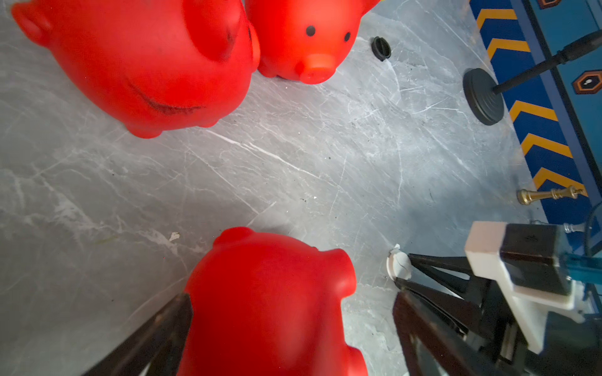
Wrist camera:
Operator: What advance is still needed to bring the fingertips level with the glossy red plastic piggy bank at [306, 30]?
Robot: 13.5cm
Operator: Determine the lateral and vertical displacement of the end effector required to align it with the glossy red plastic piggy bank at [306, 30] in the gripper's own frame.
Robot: right: 0.9cm / up: 11.5cm
